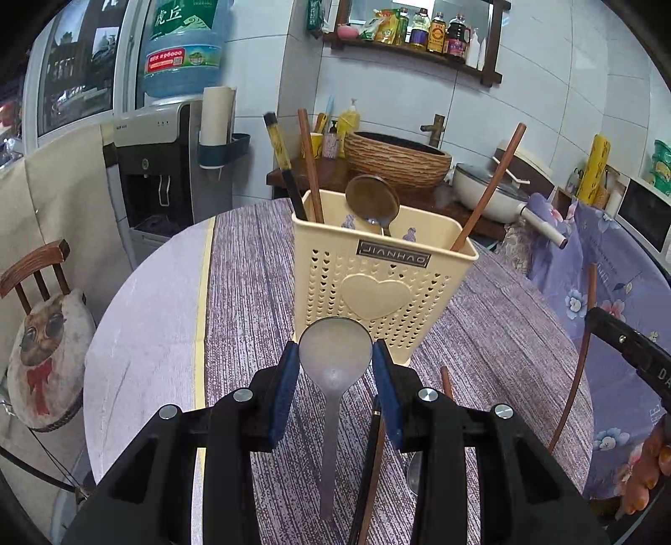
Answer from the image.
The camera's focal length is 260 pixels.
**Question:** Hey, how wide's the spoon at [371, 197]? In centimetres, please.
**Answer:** 4.9

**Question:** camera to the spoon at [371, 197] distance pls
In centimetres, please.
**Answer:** 20.5

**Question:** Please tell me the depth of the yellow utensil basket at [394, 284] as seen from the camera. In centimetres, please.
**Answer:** 19.3

